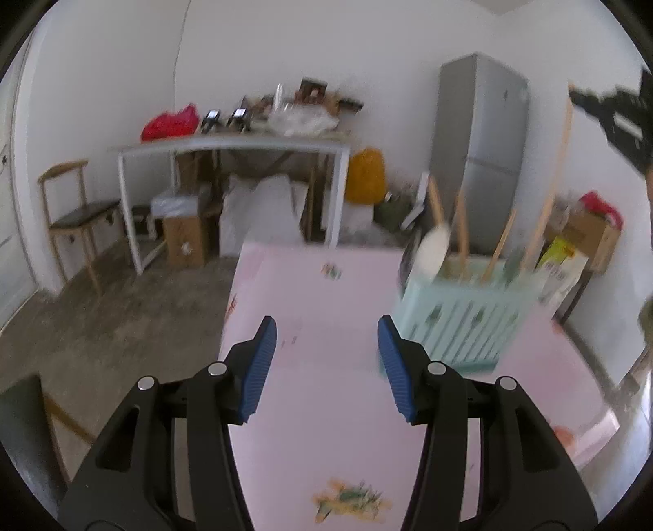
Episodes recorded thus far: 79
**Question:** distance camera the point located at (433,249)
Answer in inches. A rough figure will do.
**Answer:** 9 inches

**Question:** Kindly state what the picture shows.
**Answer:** The picture shows a black gripper with blue fingertips over a pink table bearing a mint-green basket of utensils, in a white-walled room with a refrigerator and a cluttered table.

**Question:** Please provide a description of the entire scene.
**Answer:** A pair of black gripper fingers with blue tips extends over a pale pink table, on which stands a mint-green basket holding several utensils. Behind it, a white-framed table is laden with assorted items, with a wooden chair to its left and a tall grey refrigerator to its right. The room has white walls and a bare grey floor.

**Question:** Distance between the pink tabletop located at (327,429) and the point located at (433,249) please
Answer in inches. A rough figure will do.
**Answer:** 8 inches

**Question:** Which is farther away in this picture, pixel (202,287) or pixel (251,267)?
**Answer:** pixel (202,287)

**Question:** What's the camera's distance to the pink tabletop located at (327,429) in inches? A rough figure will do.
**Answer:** 8 inches

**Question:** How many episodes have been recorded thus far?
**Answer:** A total of 79 episodes have been recorded thus far.

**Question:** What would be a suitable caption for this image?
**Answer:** Gripper above a pink table with a utensil basket

